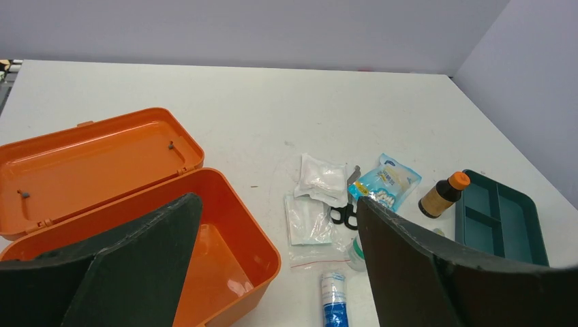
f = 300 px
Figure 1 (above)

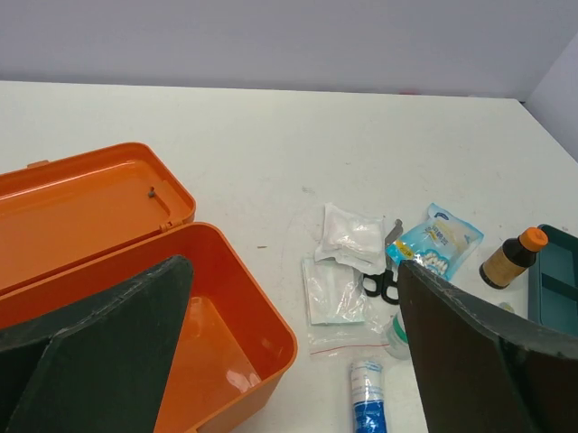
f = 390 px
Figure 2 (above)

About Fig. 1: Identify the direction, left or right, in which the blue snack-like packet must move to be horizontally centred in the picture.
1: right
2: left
2
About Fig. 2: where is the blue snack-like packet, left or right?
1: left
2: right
2
